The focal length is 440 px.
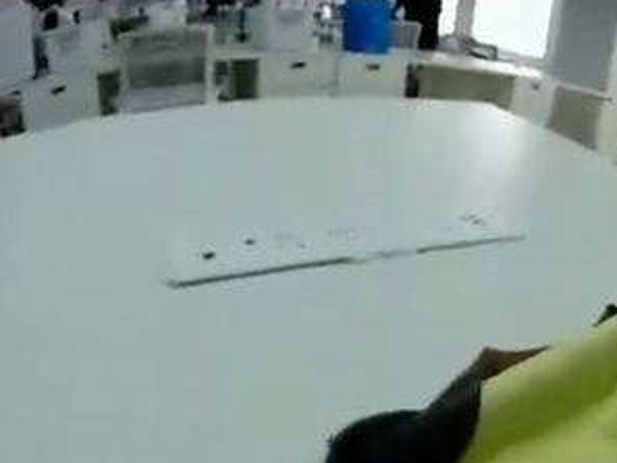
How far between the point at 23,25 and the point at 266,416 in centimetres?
226.4

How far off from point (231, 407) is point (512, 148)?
0.610m

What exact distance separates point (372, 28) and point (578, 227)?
2305 millimetres

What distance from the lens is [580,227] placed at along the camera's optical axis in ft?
1.309

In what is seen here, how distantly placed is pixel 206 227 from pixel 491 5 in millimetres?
6203

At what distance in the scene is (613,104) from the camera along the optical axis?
3.296 metres

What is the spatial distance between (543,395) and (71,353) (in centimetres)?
25.3

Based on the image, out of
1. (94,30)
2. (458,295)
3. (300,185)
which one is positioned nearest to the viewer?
(458,295)

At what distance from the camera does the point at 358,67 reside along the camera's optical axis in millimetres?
2223

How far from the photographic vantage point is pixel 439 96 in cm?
331.8

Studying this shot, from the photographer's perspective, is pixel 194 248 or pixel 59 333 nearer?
pixel 59 333

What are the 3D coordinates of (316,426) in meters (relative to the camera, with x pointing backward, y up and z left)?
(-0.188, -0.089, -0.003)

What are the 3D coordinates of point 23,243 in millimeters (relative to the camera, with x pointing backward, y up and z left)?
(-337, -1, 256)

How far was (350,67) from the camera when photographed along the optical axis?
2.210 m

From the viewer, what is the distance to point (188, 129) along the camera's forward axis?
63.9cm

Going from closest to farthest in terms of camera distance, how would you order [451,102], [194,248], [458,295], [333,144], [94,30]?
1. [458,295]
2. [194,248]
3. [333,144]
4. [451,102]
5. [94,30]

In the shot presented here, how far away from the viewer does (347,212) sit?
15.37 inches

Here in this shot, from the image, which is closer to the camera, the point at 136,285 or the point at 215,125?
the point at 136,285

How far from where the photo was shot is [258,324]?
0.252 metres

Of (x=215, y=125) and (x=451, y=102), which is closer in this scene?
(x=215, y=125)

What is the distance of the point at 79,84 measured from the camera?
180.3cm

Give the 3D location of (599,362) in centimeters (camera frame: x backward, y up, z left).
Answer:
(-17.9, -6.1, -14.5)

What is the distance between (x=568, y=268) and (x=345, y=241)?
18.9 cm
